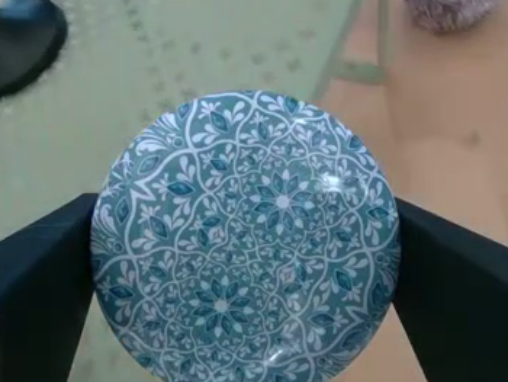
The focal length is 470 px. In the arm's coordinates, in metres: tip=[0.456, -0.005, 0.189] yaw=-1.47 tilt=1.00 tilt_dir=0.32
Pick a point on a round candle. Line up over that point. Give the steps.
Round candle: pixel (250, 202)
Spot straight below the gripper: (237, 215)
Gap right in the image: about 0.006 m
Gap up in the image: about -0.007 m (as if seen from straight overhead; perspective puts the point's pixel above the landing spot)
Image right, in the arm's axes = (cos(yaw), sin(yaw)) = (cos(-1.47), sin(-1.47)) = (0.101, -0.995)
Image up, in the arm's axes = (-sin(yaw), cos(yaw)) = (0.995, 0.101)
Move = gap right * image right + gap up * image up = 0.006 * (0.101, -0.995) + (-0.007) * (0.995, 0.101) = (-0.006, -0.007) m
Goal = tip + move = (0.456, -0.005) + (-0.006, -0.007) = (0.450, -0.012) m
Distance to move = sqrt((-0.006)^2 + (-0.007)^2) = 0.009 m
Already lined up (within 0.02 m)? 0.009 < 0.02, so yes
